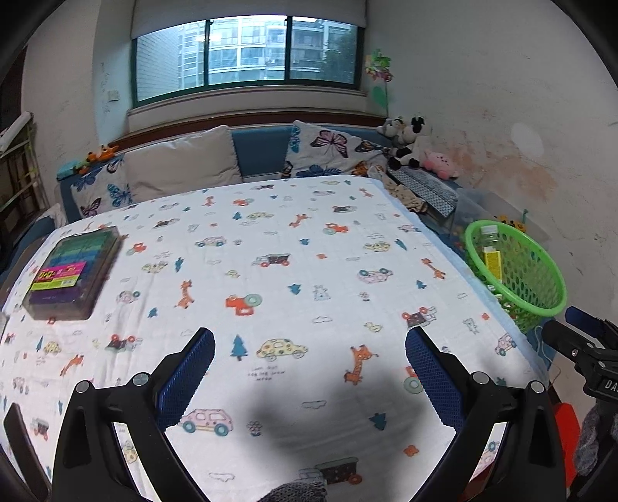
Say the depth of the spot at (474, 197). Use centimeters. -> 88.9 centimeters
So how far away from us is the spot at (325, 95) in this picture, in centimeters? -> 163.9 centimeters
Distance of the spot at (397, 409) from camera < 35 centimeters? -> yes
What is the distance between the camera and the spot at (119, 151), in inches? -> 41.1 inches
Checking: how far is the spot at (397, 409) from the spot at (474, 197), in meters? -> 1.089 meters
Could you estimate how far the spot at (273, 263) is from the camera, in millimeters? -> 343 millimeters
